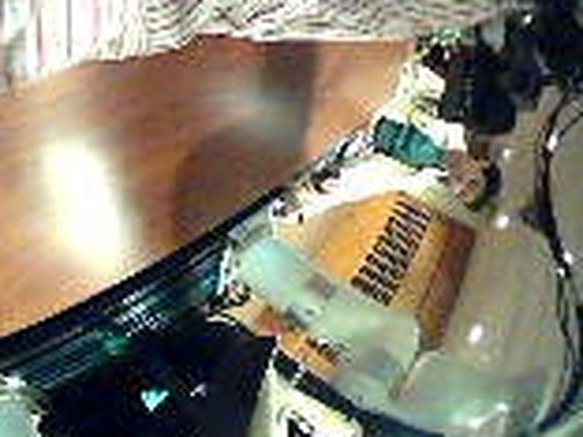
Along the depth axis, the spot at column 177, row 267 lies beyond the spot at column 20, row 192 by 27.0 centimetres.
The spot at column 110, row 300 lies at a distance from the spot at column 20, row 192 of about 24.6 centimetres.
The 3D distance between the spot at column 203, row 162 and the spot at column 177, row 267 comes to 21.4 centimetres.
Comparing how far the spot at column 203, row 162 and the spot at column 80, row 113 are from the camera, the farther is the spot at column 203, row 162.
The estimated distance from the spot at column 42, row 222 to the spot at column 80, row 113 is 6.1 centimetres.
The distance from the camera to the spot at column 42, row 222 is 10.6 centimetres.
